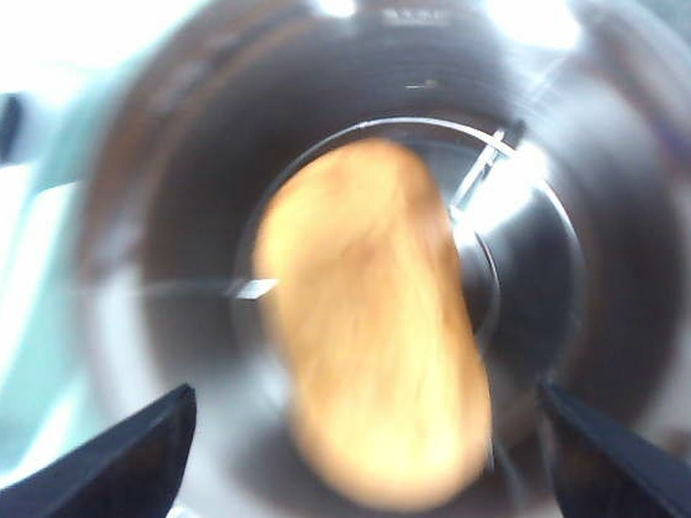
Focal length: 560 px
In this image, the depth of pixel column 463, row 430 is roughly 5.2 in.
Depth-wise, of pixel column 478, row 299 and pixel column 568, row 463, the nearer is pixel column 568, row 463.
The camera sees pixel column 572, row 213 at a depth of 8.0 in.
Measured in 3D, the distance from pixel column 463, row 430 to pixel column 478, row 299 is 3.6 in.
Of the pair pixel column 161, row 330 and pixel column 565, row 162, the one farther out is pixel column 565, row 162.
The image puts pixel column 9, row 438 at a depth of 7.8 in.
The estimated distance from pixel column 9, row 438 to pixel column 572, row 213 is 8.5 in.
